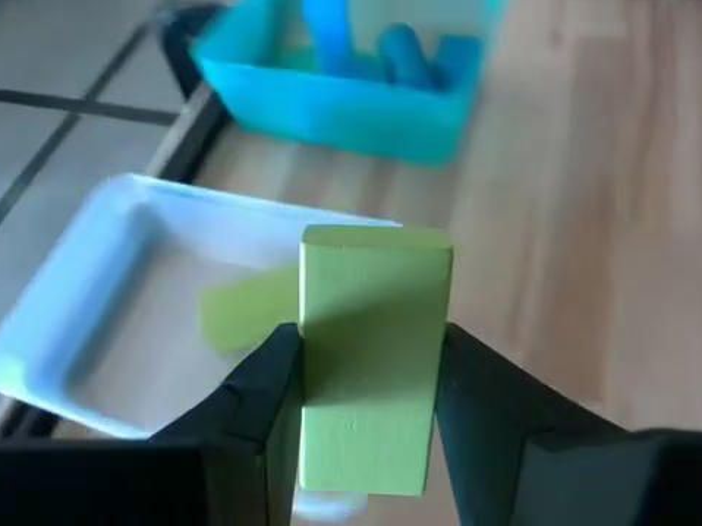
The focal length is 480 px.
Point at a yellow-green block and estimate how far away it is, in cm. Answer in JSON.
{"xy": [374, 268], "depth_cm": 9.0}
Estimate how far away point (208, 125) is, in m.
0.363
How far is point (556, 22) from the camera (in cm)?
38.0
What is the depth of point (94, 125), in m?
1.758
